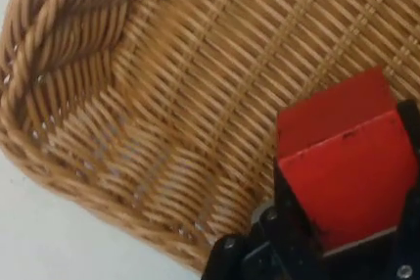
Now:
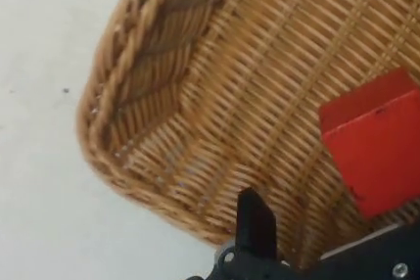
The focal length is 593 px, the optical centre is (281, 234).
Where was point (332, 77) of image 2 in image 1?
[293, 52]
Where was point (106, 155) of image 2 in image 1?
[20, 134]
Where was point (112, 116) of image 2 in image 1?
[27, 87]
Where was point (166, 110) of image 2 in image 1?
[96, 81]
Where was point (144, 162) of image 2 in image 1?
[68, 143]
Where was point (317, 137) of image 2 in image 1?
[273, 120]
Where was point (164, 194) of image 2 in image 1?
[93, 183]
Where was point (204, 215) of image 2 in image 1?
[141, 209]
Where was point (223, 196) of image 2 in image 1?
[164, 186]
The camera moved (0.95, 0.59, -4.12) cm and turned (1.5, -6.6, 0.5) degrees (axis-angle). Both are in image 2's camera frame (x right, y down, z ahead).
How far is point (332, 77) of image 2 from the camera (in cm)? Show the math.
Same point in image 1: (293, 52)
Lens distortion: small
Corrected for the turn = (293, 52) rotated by (-1.5, 6.6, -0.5) degrees = (360, 67)
Shift in x = 360 - 332 = 28 px
Pixels from centre = 360 - 281 = 79 px
Depth = (focal length × move right - pixels from centre × move ahead) / shift = (593 × 0.95 - 79 × (-4.12)) / 28 = (563.35 - (-325.48)) / 28 = 888.83 / 28 = 31.7 cm
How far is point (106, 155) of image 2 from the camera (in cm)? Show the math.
Same point in image 1: (20, 134)
Lens distortion: small
Corrected for the turn = (20, 134) rotated by (-1.5, 6.6, -0.5) degrees = (98, 156)
Shift in x = 98 - 106 = -8 px, too small to triangulate
Estimated depth ≈ 29.7 cm
